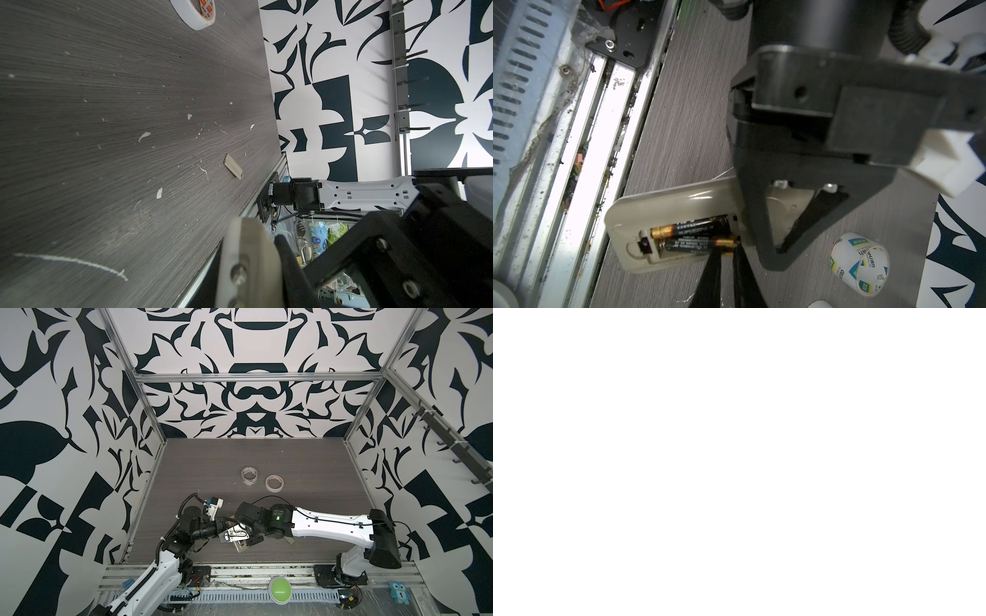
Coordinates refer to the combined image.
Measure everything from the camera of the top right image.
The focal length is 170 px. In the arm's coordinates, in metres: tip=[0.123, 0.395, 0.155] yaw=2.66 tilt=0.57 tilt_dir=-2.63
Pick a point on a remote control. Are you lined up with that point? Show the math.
Remote control: at (680, 203)
Going straight down, the gripper lands at: (689, 196)
Offset right in the image ≈ -0.024 m
Offset up in the image ≈ 0.026 m (as if seen from straight overhead; perspective puts the point's pixel below the landing spot)
Image right, in the arm's axes = (cos(yaw), sin(yaw)) = (cos(2.66), sin(2.66)) = (-0.886, 0.463)
Image up, in the arm's axes = (-sin(yaw), cos(yaw)) = (-0.463, -0.886)
Move = offset right × image right + offset up × image up = -0.024 × (-0.886, 0.463) + 0.026 × (-0.463, -0.886) = (0.009, -0.034) m
Goal = tip + move = (0.123, 0.395) + (0.009, -0.034) = (0.132, 0.361) m
Length of the move = √(0.009² + (-0.034)²) = 0.035 m
Lined up (within 0.02 m)? 0.035 ≥ 0.02, so no
